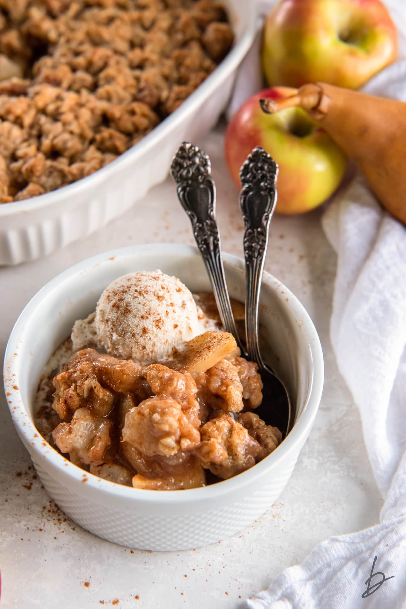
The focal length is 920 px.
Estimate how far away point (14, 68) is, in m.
0.531
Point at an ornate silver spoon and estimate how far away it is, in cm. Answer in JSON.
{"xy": [254, 259], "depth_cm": 41.8}
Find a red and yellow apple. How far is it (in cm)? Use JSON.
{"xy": [289, 151], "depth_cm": 49.5}
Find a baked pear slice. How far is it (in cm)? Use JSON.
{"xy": [205, 351], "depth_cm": 37.9}
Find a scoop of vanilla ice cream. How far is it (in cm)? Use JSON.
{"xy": [146, 317], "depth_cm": 39.1}
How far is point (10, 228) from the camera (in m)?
0.447
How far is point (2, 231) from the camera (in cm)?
44.7
